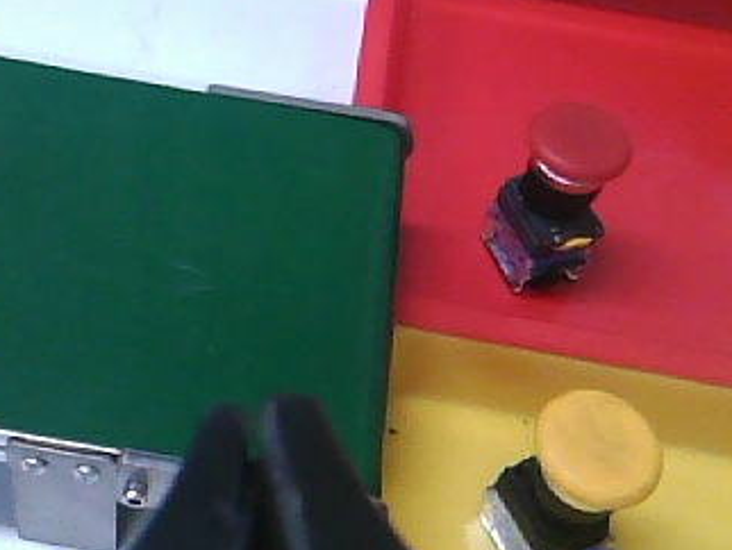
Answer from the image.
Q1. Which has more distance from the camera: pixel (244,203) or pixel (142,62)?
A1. pixel (142,62)

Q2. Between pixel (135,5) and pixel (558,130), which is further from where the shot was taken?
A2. pixel (135,5)

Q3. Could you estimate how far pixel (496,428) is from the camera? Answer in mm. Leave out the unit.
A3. 435

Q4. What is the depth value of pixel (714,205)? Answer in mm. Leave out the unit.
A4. 520

